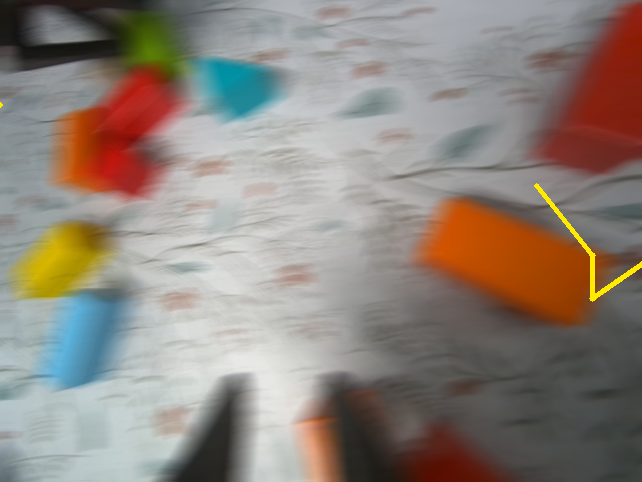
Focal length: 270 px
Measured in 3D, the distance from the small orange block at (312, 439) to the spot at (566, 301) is 11.8 cm.
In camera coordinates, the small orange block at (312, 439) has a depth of 12.6 cm.
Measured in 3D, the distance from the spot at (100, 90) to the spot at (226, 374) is 28.3 cm.
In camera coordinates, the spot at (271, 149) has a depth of 19.1 cm.
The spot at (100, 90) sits 24.3 cm from the camera.
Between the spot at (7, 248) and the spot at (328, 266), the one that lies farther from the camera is the spot at (7, 248).
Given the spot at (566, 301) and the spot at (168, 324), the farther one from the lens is the spot at (168, 324).
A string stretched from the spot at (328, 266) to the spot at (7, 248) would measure 32.3 cm.
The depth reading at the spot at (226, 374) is 16.9 cm.
